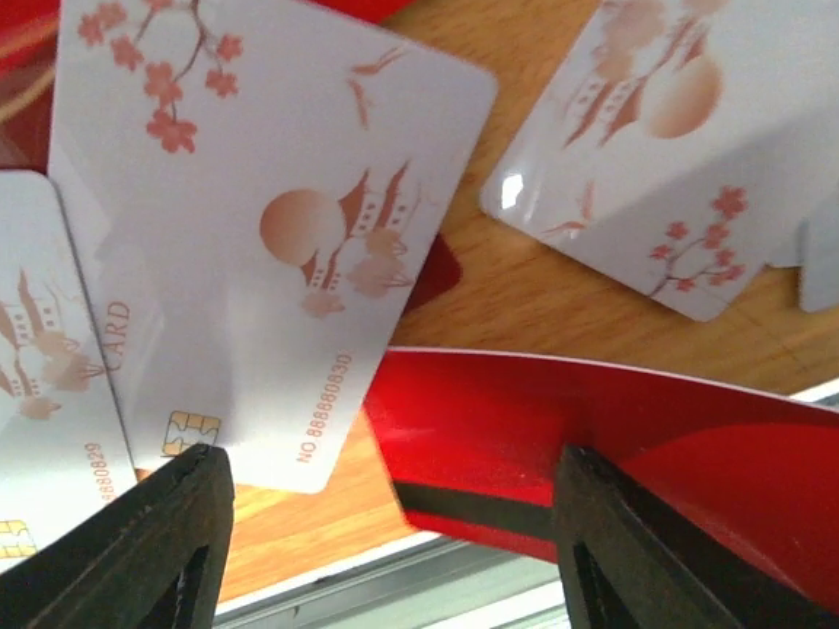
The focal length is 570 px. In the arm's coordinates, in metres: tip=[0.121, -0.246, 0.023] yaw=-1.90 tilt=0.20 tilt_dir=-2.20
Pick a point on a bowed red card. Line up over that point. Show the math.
Bowed red card: pixel (628, 425)
Going straight down, the gripper lands at: (377, 412)
Error right in the picture ≈ 0.040 m
Error up in the picture ≈ 0.007 m (measured parallel to the ground, though from here the point appears below the landing spot)
Picture right, in the arm's axes = (cos(yaw), sin(yaw)) = (cos(-1.90), sin(-1.90)) = (-0.323, -0.946)
Picture up, in the arm's axes = (-sin(yaw), cos(yaw)) = (0.946, -0.323)
Move = error right × picture right + error up × picture up = 0.040 × (-0.323, -0.946) + 0.007 × (0.946, -0.323) = (-0.006, -0.040) m
New position = tip + move = (0.121, -0.246) + (-0.006, -0.040) = (0.115, -0.286) m
Length of the move = √((-0.006)² + (-0.040)²) = 0.040 m
Lined up before moving (within 0.02 m)? 0.040 ≥ 0.02, so no
